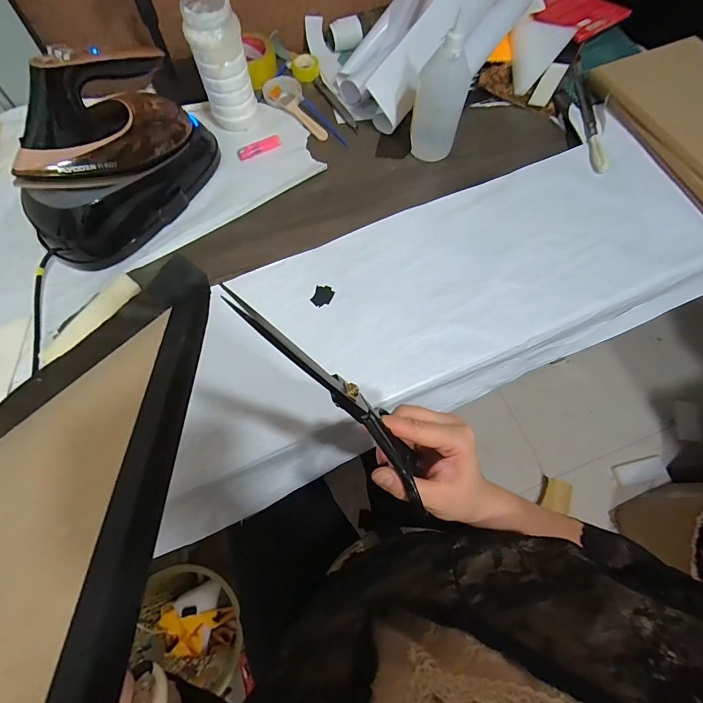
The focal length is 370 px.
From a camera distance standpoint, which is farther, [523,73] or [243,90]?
[523,73]

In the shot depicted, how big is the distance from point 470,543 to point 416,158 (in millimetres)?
583

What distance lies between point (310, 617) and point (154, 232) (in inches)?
21.54

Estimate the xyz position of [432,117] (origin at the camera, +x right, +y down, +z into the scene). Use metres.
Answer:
(0.123, -0.359, 0.574)

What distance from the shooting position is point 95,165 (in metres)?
0.48

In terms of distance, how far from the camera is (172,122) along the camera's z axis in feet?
1.87

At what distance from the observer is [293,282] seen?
54.8 centimetres

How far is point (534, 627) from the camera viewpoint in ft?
0.76

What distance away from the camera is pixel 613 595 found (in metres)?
0.23

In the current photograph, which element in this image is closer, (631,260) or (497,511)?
(497,511)

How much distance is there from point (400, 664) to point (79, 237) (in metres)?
0.61

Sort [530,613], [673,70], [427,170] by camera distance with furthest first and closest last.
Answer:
[673,70]
[427,170]
[530,613]

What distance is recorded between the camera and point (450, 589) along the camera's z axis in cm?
27.5

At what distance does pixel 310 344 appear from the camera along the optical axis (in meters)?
0.52

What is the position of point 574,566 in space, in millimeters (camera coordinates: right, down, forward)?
(157, 152, 264)

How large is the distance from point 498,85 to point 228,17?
1.574 ft

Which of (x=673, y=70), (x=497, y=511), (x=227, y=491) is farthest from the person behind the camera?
(x=673, y=70)

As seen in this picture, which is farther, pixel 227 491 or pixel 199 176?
pixel 199 176

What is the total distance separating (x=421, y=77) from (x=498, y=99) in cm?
23.4

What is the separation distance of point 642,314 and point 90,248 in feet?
2.76

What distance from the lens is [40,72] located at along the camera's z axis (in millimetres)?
416

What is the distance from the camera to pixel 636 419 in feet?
3.95

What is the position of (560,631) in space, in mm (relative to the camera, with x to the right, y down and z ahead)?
(123, 166, 222)
